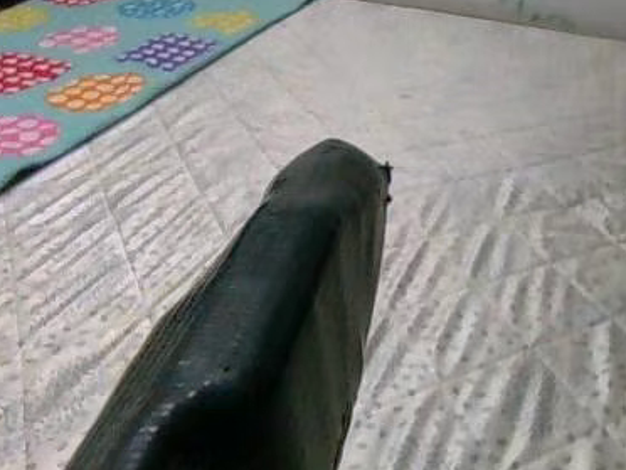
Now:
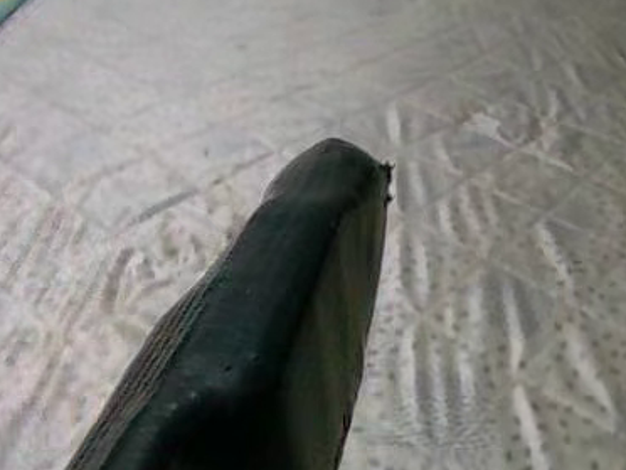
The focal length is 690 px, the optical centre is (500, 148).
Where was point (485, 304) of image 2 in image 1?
[506, 391]
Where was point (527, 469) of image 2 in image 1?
out of view
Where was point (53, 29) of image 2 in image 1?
[268, 58]
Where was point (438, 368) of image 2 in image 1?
[430, 440]
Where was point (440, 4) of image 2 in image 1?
[605, 87]
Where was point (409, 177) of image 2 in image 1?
[494, 248]
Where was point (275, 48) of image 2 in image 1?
[432, 102]
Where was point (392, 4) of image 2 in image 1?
[559, 80]
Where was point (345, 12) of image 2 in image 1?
[511, 81]
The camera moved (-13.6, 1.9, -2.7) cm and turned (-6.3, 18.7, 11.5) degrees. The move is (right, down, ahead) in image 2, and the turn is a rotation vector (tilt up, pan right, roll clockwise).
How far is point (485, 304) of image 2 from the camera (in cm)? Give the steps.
Match in image 1: (506, 391)
Lens distortion: small
Without the rotation = (506, 391) rotated by (6.3, -18.7, -11.5) degrees = (321, 333)
Parallax in x = 321 - 485 = -164 px
Pixels from centre = 321 - 500 = -179 px
Depth = (focal length * move right - pixels from centre * move ahead) / parallax = (690 * (-13.6) - (-179) * (-2.7)) / (-164) = (-9384 - 483.3) / (-164) = -9867.3 / (-164) = 60.2 cm
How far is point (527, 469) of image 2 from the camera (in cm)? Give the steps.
Match in image 1: out of view, so can't triangulate
Depth by eye: about 47.9 cm
